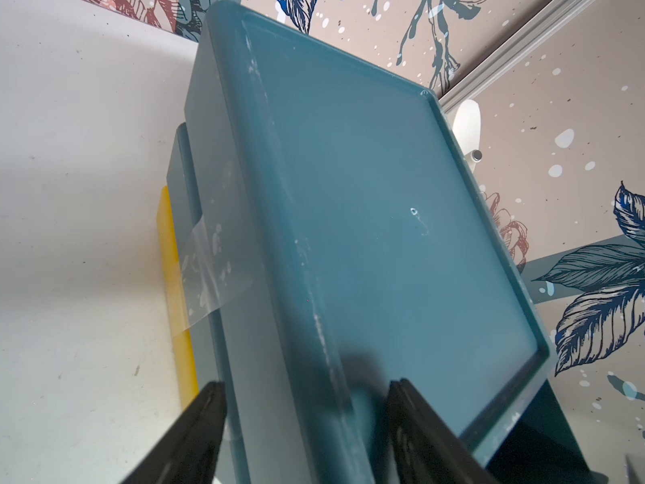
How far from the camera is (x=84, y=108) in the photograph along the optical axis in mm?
279

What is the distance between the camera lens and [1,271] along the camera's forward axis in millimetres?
201

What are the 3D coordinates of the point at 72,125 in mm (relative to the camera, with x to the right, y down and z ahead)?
(-262, -114, 266)

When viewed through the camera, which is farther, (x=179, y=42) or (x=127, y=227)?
(x=179, y=42)

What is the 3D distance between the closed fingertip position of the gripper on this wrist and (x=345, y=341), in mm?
21

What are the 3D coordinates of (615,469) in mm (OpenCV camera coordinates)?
(567, 413, 569)

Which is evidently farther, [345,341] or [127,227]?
[127,227]

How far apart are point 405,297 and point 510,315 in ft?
0.324

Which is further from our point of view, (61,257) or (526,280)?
(526,280)

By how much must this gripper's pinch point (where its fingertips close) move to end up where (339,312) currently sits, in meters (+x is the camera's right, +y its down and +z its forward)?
(0.011, -0.025, 0.005)

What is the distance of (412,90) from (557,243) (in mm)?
600

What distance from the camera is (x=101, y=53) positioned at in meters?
0.312

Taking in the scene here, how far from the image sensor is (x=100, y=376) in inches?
8.48

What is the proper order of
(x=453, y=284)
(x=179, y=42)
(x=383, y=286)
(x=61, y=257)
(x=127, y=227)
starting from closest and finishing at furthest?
(x=383, y=286)
(x=453, y=284)
(x=61, y=257)
(x=127, y=227)
(x=179, y=42)

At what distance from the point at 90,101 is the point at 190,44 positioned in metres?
0.188

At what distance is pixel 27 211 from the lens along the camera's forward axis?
0.222m

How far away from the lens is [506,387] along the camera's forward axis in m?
0.150

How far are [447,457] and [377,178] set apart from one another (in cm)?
11.4

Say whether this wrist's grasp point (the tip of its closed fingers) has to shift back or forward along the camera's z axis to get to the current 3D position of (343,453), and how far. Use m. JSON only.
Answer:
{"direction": "back", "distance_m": 0.021}

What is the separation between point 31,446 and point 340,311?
254 mm

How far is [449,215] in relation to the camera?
0.182m

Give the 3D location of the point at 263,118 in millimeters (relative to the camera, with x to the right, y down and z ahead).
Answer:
(-24, -47, 107)

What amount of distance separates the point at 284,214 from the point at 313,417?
2.32 inches

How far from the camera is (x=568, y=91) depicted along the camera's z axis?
0.587m

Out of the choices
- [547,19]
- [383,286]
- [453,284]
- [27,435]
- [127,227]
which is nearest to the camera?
[383,286]

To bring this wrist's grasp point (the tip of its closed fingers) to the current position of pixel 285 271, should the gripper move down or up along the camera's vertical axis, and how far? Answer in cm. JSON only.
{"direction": "up", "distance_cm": 4.0}

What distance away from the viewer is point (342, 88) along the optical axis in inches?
6.18
